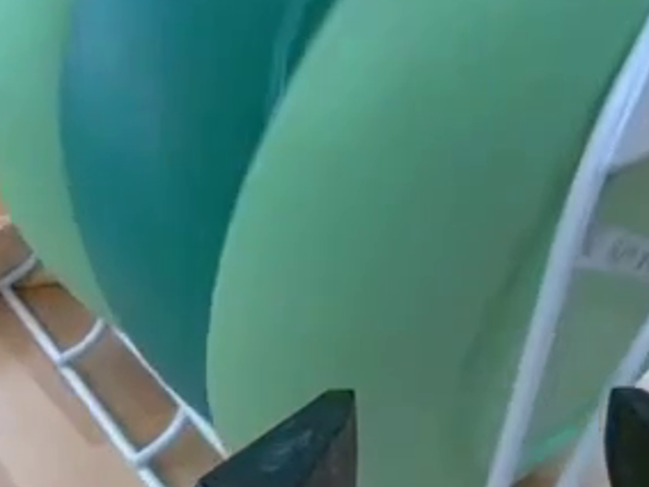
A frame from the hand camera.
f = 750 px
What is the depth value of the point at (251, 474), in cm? 7.7 cm
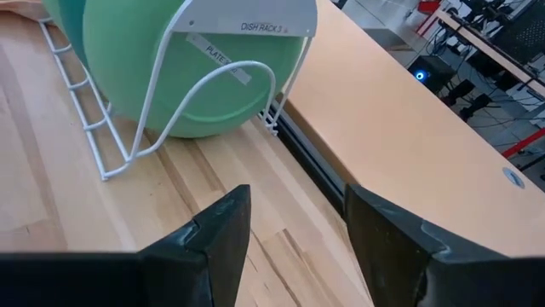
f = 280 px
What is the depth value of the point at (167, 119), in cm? 28.3 cm
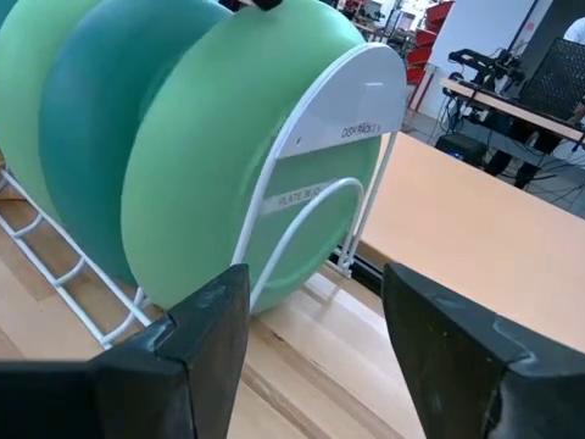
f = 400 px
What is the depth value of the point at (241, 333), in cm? 9.3 cm
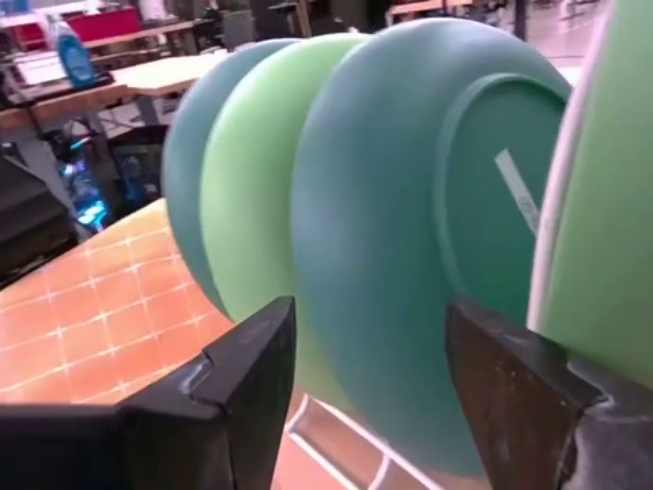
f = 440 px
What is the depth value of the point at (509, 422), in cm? 7.6 cm
